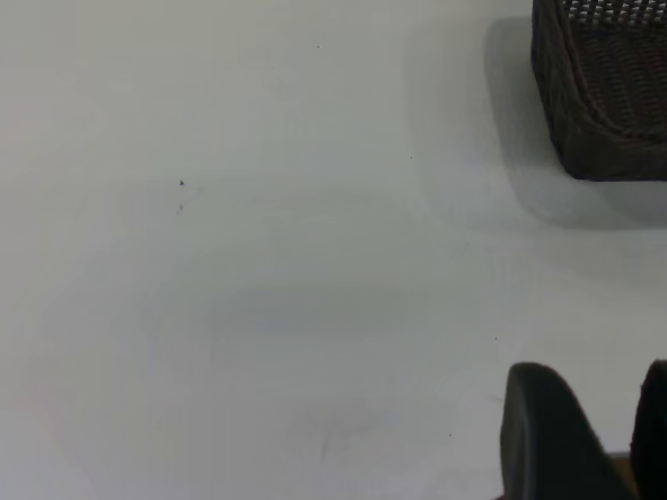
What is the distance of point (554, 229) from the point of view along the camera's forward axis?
0.488 m

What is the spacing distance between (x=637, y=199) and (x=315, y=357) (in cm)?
25.9

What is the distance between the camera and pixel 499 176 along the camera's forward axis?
1.659 ft

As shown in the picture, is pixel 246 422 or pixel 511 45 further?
pixel 511 45

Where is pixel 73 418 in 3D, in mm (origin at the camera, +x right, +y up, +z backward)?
(-156, -102, -420)

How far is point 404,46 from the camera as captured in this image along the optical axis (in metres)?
0.556

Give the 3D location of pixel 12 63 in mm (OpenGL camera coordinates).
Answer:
(-245, 143, -535)

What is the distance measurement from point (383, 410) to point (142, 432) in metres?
0.146

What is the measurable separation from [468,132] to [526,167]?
0.050m

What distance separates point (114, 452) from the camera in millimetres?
412

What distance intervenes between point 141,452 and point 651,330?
333 mm

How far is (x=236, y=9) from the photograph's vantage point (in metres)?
0.567

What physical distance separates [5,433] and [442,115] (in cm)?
36.8

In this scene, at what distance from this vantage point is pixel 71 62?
538 mm

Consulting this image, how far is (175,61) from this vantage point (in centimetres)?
54.2

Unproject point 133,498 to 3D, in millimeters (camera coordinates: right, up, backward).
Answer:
(-115, -143, -401)

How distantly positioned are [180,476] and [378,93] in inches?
12.26

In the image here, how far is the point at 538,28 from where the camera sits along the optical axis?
20.08 inches

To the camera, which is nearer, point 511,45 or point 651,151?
point 651,151

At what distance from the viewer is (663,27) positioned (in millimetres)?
564
